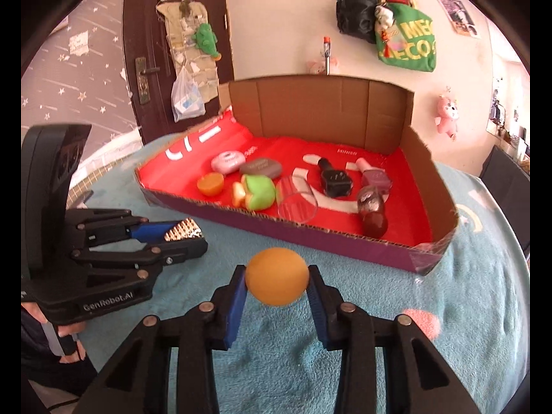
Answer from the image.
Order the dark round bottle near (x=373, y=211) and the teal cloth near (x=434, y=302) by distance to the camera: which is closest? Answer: The teal cloth.
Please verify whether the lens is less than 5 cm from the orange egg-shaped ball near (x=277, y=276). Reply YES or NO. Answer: NO.
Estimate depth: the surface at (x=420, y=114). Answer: Approximately 75.6 cm.
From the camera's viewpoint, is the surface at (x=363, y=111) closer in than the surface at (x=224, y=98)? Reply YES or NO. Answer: YES.
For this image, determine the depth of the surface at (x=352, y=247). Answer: Approximately 14.5 cm.
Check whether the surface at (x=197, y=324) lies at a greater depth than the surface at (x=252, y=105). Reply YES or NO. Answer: NO.
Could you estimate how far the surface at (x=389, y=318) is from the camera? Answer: Approximately 11.9 cm.
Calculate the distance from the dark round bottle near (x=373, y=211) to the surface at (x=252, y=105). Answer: Approximately 32.4 cm.
